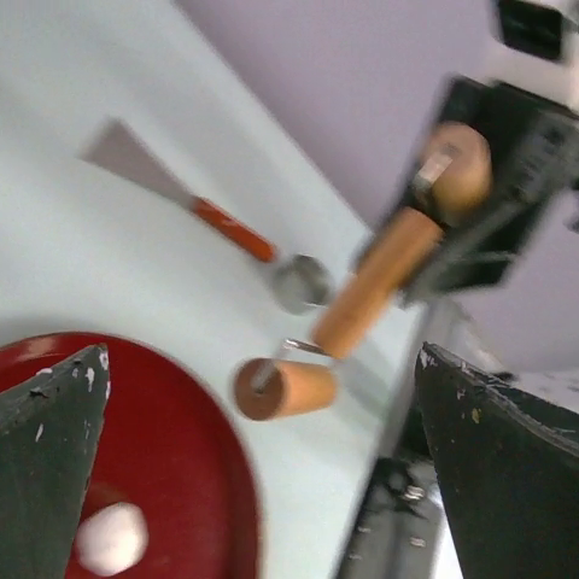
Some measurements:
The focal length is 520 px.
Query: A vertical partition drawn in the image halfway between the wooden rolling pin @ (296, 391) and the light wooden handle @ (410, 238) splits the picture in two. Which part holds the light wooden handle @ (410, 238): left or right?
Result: Right
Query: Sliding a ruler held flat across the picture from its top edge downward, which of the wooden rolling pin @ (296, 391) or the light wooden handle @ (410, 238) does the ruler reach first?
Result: The light wooden handle
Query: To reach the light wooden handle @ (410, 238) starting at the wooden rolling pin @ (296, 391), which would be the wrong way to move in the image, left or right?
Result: Left
